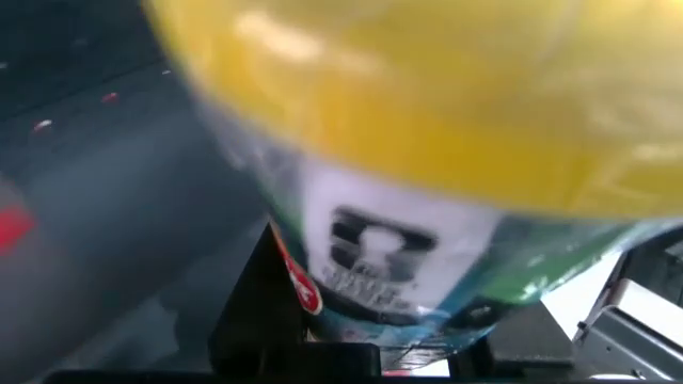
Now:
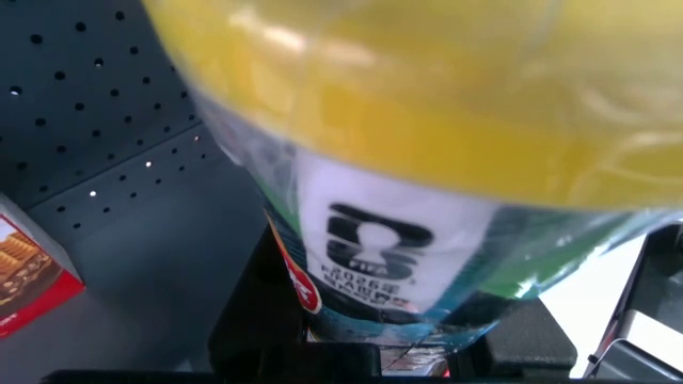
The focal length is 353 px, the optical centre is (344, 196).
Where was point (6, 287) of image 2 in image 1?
out of view
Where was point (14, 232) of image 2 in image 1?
out of view
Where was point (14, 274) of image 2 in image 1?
out of view
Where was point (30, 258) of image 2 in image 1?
out of view
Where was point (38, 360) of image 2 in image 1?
out of view
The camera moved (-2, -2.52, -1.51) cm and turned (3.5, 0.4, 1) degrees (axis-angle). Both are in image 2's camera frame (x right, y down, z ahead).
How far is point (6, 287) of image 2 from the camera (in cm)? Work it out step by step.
Match in image 1: out of view, so can't triangulate
Depth ≈ 22.2 cm
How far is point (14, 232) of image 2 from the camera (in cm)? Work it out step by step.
Match in image 1: out of view, so can't triangulate
Depth ≈ 21.0 cm
